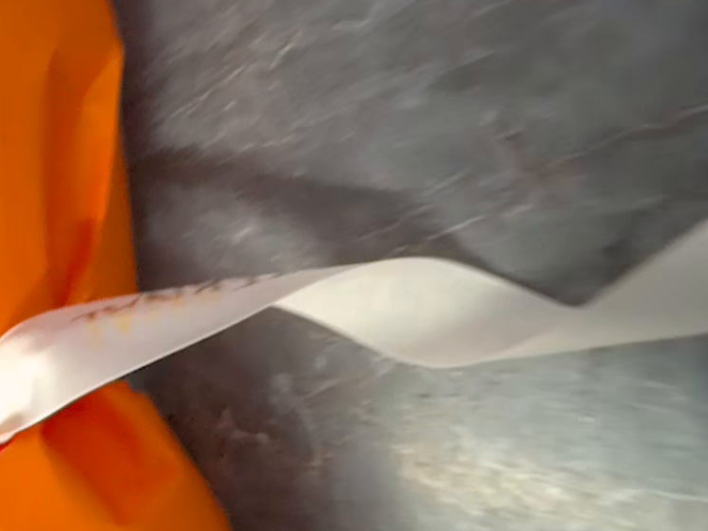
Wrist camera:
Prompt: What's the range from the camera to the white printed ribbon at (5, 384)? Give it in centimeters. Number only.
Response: 14.9

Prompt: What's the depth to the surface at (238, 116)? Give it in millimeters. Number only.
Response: 176

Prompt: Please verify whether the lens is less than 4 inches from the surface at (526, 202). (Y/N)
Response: N

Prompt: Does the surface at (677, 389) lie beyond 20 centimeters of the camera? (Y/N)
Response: N

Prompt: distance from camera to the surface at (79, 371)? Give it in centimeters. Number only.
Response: 15.1

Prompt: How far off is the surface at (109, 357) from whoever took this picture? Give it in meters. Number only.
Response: 0.152

